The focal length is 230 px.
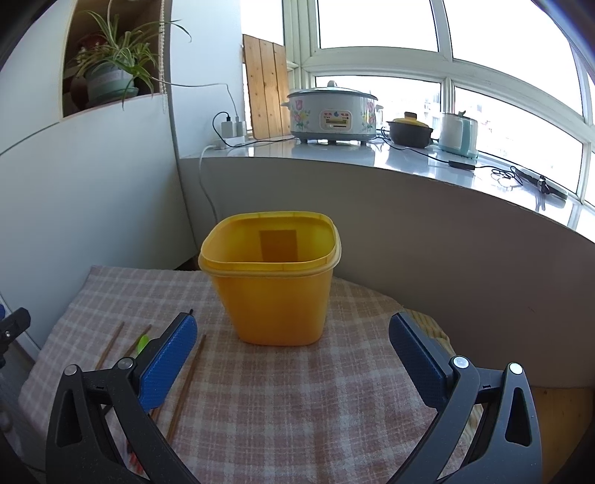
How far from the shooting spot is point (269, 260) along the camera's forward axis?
1.036ft

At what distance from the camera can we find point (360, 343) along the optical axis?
264 mm

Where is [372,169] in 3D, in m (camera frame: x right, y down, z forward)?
(0.120, -0.119, 0.318)

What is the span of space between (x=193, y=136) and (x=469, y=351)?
2.862 ft

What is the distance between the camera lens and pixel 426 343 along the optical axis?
7.2 centimetres

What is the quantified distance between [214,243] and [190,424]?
213 millimetres

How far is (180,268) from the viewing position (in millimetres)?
683

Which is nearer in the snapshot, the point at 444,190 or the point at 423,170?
the point at 444,190

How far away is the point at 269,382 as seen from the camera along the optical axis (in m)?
0.229

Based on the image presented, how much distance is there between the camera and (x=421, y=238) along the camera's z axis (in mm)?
321

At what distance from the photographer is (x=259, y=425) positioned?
182 mm

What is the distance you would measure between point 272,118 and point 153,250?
64.7cm

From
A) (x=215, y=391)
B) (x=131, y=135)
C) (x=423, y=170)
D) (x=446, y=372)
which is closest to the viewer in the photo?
(x=446, y=372)

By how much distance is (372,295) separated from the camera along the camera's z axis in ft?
1.176

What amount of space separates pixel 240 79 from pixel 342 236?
66.0 centimetres

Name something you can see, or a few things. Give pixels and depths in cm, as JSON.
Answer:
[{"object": "yellow container", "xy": [275, 283], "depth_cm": 20.1}, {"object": "cooker", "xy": [335, 112], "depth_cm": 48.9}]

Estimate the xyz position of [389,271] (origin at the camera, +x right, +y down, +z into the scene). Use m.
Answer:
(0.169, 0.042, 0.378)

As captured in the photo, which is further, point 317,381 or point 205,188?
point 205,188
